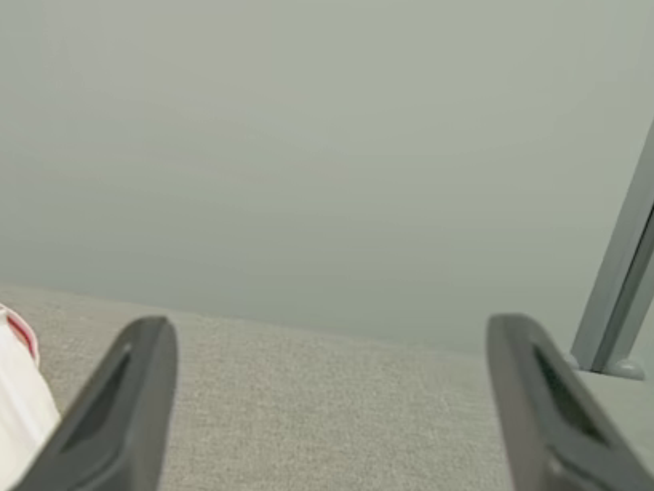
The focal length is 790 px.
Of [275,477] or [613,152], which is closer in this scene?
[275,477]

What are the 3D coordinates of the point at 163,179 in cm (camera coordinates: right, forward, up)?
(-13.9, 67.9, 5.4)

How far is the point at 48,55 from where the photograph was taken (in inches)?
24.98

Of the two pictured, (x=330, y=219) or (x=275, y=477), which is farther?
(x=330, y=219)

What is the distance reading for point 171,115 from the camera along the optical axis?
658 mm

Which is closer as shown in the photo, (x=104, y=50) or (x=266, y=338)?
(x=266, y=338)

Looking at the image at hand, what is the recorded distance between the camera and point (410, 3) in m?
0.63

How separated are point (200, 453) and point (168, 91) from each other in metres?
0.40

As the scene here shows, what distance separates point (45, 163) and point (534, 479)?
2.131 ft

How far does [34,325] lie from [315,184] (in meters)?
0.32

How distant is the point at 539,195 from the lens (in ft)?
2.28

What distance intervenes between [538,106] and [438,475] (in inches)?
16.44

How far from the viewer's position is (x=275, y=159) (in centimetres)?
67.5

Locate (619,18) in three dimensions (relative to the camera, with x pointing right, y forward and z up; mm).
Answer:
(241, 638, 186)

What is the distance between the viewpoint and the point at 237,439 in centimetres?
33.4

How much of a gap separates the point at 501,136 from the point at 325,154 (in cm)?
15.2

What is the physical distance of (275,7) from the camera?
62.6 centimetres

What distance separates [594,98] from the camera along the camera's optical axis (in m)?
0.66

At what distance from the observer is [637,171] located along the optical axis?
692 mm

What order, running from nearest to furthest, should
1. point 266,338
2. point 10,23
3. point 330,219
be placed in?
point 266,338, point 10,23, point 330,219

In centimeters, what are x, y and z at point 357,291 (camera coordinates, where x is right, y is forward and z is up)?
(2.9, 72.4, -4.5)

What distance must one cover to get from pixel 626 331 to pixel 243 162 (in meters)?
0.40

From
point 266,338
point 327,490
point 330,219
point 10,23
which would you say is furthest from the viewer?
point 330,219
